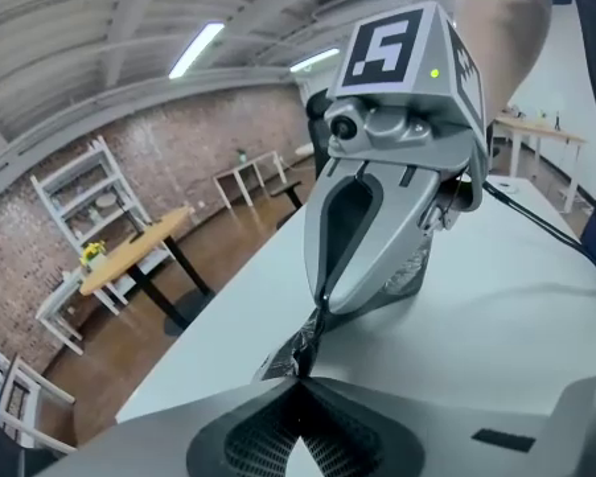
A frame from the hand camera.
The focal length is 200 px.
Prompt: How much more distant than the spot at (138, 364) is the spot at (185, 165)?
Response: 2.20 m

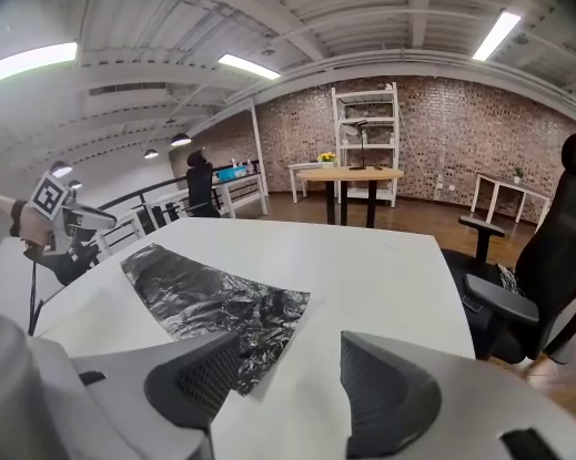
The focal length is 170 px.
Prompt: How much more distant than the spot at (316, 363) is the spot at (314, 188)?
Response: 3.79 m

